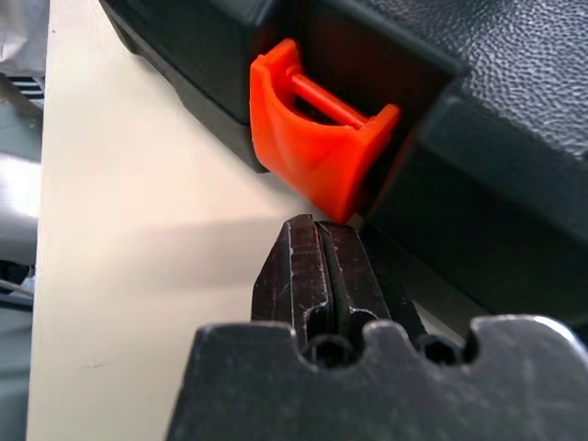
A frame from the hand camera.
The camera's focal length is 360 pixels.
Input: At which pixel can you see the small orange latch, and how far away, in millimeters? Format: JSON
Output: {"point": [318, 152], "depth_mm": 70}
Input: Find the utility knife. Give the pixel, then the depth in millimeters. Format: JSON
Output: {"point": null, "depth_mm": null}
